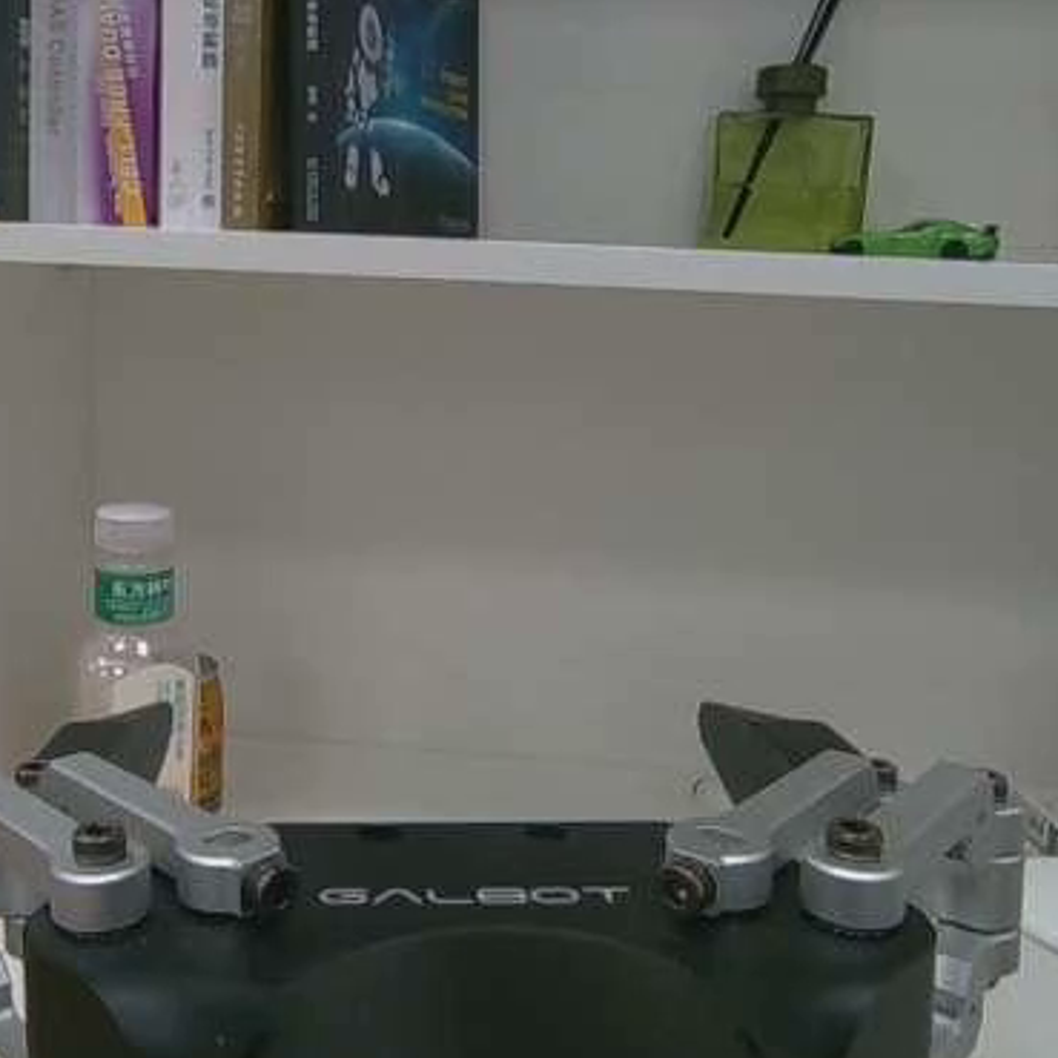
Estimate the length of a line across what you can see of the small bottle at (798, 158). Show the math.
Physical size ≈ 8.8 cm
Edges: (716, 152), (867, 164)
Apparent size = √((867 − 716)² + (164 − 152)²) = 151 px
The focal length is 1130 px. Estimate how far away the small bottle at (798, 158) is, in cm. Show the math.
Distance from the camera = focal length × physical size / apparent size = 1130 × 8.8 / 151 = 65.9 cm
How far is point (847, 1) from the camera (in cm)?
68.7
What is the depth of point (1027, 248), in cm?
67.5
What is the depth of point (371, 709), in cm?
79.3
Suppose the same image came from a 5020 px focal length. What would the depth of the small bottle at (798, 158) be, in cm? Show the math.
Distance from the camera = focal length × physical size / apparent size = 5020 × 8.8 / 151 = 292.6 cm
